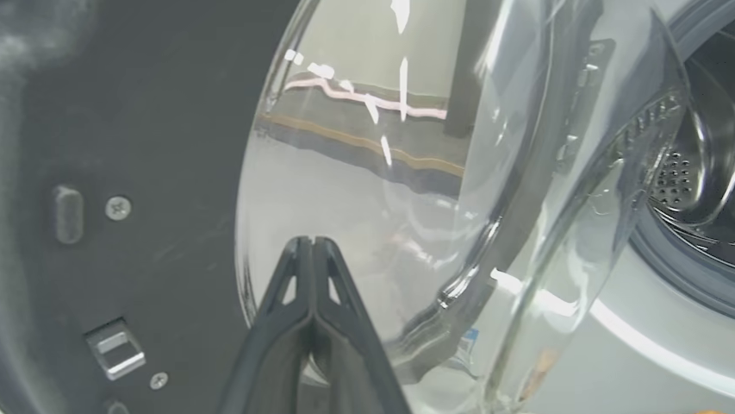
How far away does point <657, 291> sit from the point where this was shot?
A. 103.1 cm B. 47.1 cm
B.
How far away does point <558, 407> sit from the point where this was shot?
A. 32.2 cm B. 57.3 cm
B.
How far away does point <709, 307> sit from the point where this was shot?
A. 22.3 cm B. 45.0 cm C. 31.7 cm D. 15.7 cm
B.
How far away does point <723, 123> sit from the point where this was shot?
A. 306.5 cm B. 65.8 cm C. 142.0 cm D. 661.8 cm
B.
How far away does point <716, 411> sit from the point where this was shot?
A. 30.8 cm B. 43.3 cm C. 60.9 cm D. 85.5 cm
B.
How far away does point <633, 283> sit from the point where this was shot?
A. 22.2 cm B. 32.7 cm C. 48.2 cm
C.
Work out how far point <633, 283> is from point <657, 291>.
A. 2.3 cm B. 1.0 cm C. 0.5 cm D. 0.2 cm
A.
Please tell me the depth of point <626, 410> as seen from the camera.
A. 95.5 cm B. 51.5 cm C. 176.9 cm
B.
